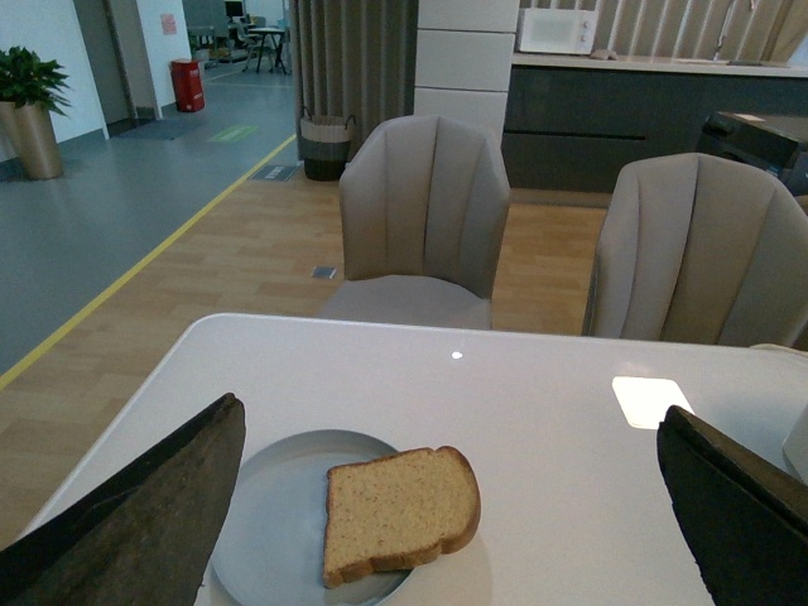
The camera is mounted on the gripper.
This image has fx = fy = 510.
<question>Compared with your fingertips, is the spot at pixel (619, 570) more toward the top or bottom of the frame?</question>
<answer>bottom</answer>
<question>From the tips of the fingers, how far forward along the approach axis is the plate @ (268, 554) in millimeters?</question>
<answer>206 millimetres</answer>
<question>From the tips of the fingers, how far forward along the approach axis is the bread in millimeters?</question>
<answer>228 millimetres</answer>
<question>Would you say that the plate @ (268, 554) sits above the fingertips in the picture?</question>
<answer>no</answer>
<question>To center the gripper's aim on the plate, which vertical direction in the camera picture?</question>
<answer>down</answer>
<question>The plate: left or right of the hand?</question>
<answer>left</answer>
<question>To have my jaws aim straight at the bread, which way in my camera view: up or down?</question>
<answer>down</answer>
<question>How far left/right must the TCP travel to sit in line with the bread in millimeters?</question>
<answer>9 millimetres to the left</answer>
